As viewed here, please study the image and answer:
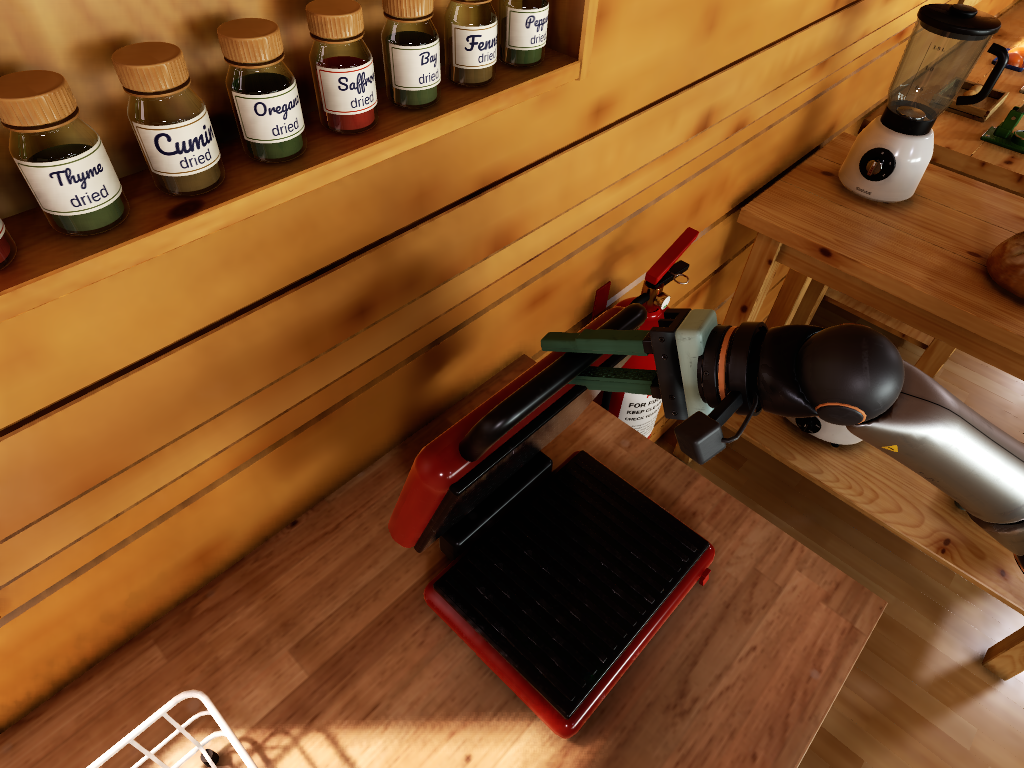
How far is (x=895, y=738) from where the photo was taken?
1533 millimetres

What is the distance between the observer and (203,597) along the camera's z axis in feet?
2.51

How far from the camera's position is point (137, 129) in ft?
1.31

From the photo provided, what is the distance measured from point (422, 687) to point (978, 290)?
126.1 cm

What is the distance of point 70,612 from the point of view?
645mm

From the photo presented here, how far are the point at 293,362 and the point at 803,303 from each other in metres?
2.15

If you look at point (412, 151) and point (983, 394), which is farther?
point (983, 394)

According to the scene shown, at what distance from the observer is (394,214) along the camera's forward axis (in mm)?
683

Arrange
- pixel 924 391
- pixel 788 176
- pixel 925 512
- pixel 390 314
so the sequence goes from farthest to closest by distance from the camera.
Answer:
pixel 925 512
pixel 788 176
pixel 390 314
pixel 924 391

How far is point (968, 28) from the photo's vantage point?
119.1cm

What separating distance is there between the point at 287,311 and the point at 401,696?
433 mm

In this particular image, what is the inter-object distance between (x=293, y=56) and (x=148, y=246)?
196mm

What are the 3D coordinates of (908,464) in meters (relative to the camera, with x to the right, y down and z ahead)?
(0.287, 0.058, 0.461)

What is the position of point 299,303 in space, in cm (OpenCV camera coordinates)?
(-21.7, -8.2, 65.1)

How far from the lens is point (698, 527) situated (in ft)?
2.82

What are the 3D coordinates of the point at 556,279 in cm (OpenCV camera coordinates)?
(7.2, -16.8, 102.4)

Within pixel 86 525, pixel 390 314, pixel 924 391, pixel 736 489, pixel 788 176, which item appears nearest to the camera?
pixel 924 391

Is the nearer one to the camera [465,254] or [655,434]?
[465,254]

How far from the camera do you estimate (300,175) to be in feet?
1.52

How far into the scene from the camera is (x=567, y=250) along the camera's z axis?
3.283ft

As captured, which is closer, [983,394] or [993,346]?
[993,346]

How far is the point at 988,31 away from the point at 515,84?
1147 mm

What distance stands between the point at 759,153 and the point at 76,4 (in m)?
1.33
